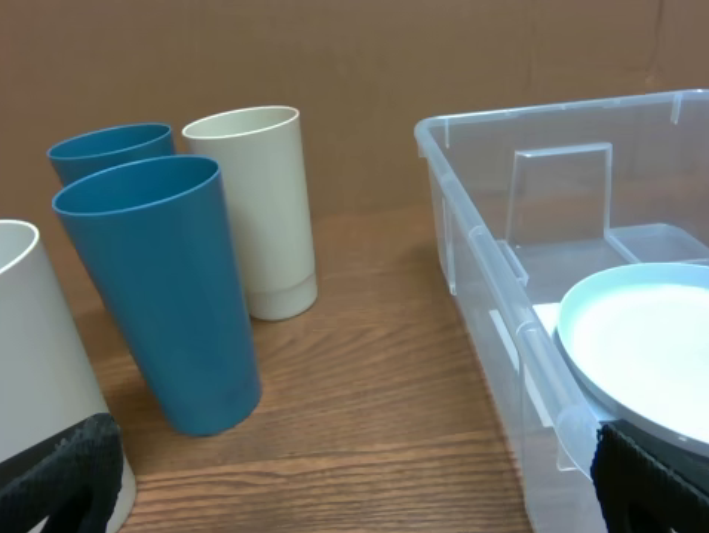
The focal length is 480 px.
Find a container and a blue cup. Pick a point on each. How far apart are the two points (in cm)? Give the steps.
Container: pixel (589, 186), depth ≈ 44.7 cm
Blue cup: pixel (144, 216), depth ≈ 23.2 cm
Offset in the image plane ≈ 32.1 cm
Depth offset = 44.7 - 23.2 = 21.5 cm
Straight-line distance = sqrt(offset in the image plane^2 + depth offset^2) = sqrt(32.1^2 + 21.5^2) = 38.6 cm
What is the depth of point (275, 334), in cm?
40.9
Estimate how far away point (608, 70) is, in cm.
55.4
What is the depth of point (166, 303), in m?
0.261
